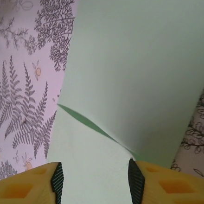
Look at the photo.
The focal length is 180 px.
From the fingertips, the distance to the paper near (143, 59) comes to 66 millimeters.
